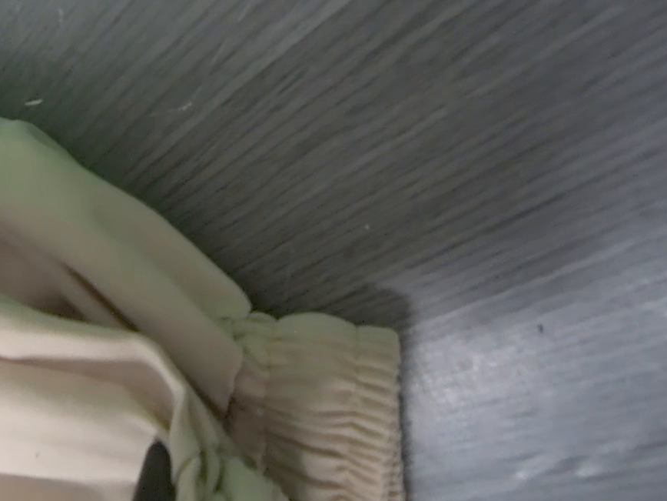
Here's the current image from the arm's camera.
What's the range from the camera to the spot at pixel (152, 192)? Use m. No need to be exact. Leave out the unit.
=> 0.13
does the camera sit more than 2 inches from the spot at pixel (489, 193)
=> Yes
